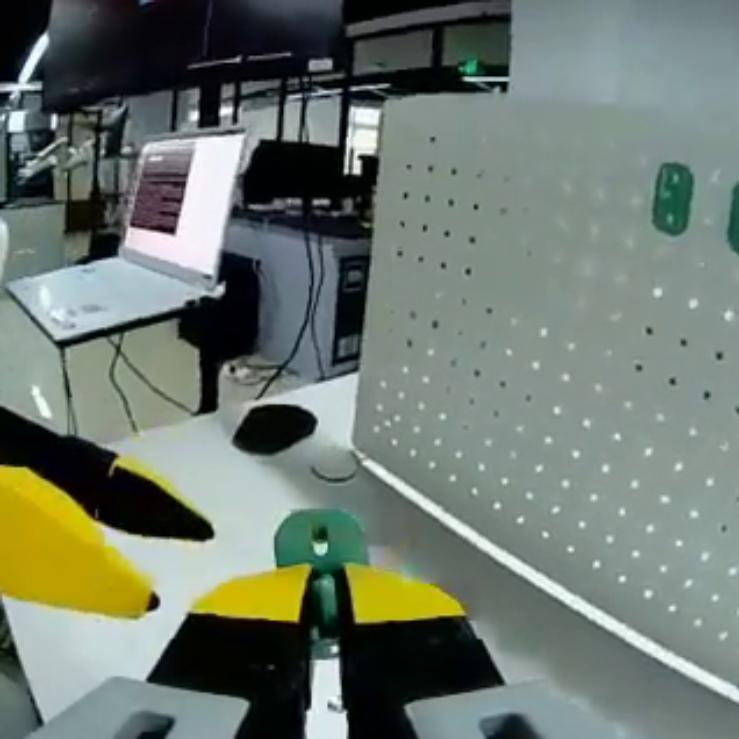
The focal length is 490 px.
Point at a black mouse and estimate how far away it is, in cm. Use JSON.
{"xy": [273, 428], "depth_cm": 55.9}
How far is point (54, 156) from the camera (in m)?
3.73
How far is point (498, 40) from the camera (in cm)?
304.3
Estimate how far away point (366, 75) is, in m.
4.07
